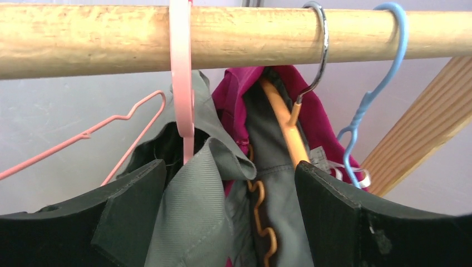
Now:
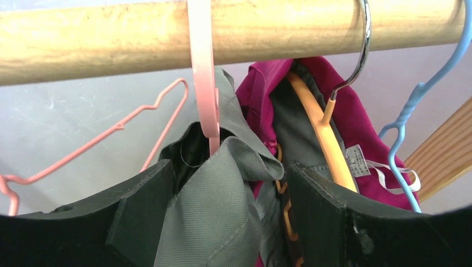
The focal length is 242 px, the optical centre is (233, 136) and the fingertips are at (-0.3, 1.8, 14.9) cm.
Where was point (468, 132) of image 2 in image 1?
[408, 138]
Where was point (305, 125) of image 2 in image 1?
[274, 128]
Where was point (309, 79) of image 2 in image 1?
[279, 85]
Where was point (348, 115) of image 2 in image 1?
[312, 119]
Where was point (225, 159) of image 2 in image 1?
[207, 159]
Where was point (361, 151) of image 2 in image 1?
[323, 152]
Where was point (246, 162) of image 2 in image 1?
[222, 162]
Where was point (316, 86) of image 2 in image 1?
[286, 91]
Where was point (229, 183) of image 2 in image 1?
[209, 182]
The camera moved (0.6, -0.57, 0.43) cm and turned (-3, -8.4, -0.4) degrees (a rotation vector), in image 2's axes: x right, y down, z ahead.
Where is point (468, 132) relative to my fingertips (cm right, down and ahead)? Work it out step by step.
In image 1: (408, 138)
Lens distortion: small
With the camera's turn undone = (408, 138) rotated by (3, 8.4, 0.4) degrees = (469, 126)
Shift in y = 126 − 132 = -6 px, too small to triangulate
Depth ≈ 23.2 cm
Right of the camera ≈ 22.9 cm
Down from the camera ≈ -0.4 cm
Offset = (right, down, depth) − fingertips = (22.9, -0.4, 23.2) − (-0.3, 1.8, 14.9) = (23.2, -2.2, 8.3) cm
Between the fingers? no
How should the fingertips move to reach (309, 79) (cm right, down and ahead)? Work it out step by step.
In image 1: (279, 85)
Lens distortion: small
With the camera's turn undone = (279, 85) rotated by (3, 8.4, 0.4) degrees = (318, 70)
Shift in x = 318 − 309 = 9 px, too small to triangulate
Depth ≈ 17.9 cm
Right of the camera = (x − centre x) × depth ÷ focal length = (309 − 233) × 17.9 ÷ 242 = 5.6 cm
Down from the camera = (y − centre y) × depth ÷ focal length = (79 − 136) × 17.9 ÷ 242 = -4.2 cm
Offset = (right, down, depth) − fingertips = (5.6, -4.2, 17.9) − (-0.3, 1.8, 14.9) = (5.9, -6.0, 3.0) cm
Between the fingers? no
